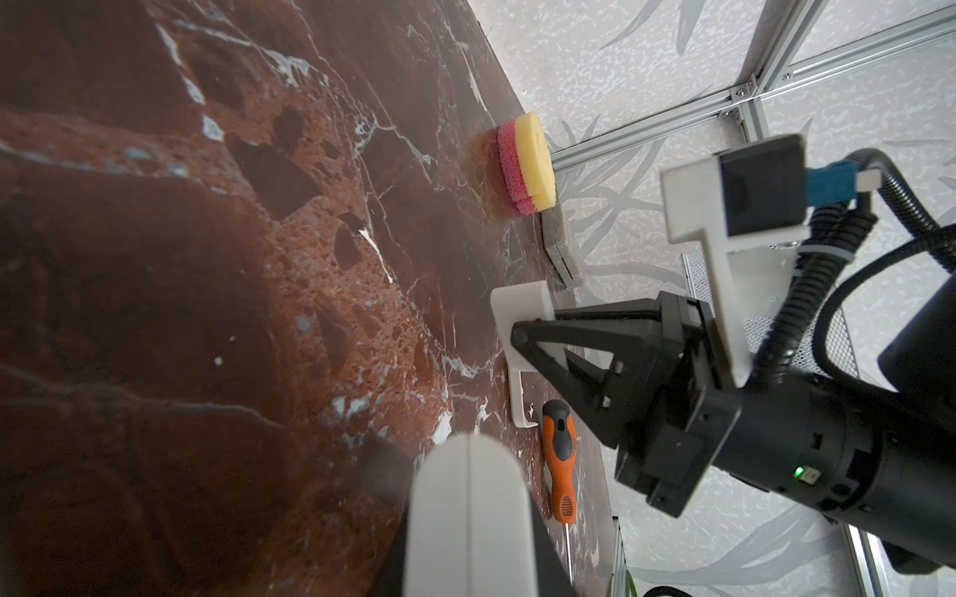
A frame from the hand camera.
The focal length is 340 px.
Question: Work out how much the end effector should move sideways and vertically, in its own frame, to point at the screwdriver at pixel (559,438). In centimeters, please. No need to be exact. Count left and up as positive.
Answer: (-8, -16)

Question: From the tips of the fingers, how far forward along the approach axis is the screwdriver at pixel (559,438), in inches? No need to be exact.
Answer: 6

